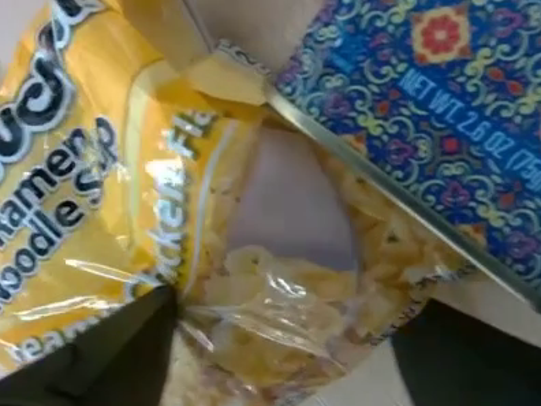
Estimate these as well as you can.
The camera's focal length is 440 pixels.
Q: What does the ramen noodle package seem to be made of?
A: It seems to be made of thin, shiny plastic.
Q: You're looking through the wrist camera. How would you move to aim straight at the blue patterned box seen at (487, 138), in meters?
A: The move is 0.023 m right and 0.046 m up.
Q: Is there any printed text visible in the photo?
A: Yes, there is printed text visible.
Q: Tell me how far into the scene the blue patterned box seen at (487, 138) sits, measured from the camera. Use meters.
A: Looks like 0.060 m.
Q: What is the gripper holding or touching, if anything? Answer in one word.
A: Ramen
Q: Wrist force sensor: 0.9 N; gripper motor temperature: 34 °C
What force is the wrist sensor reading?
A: The wrist force sensor reads 0.9 N.
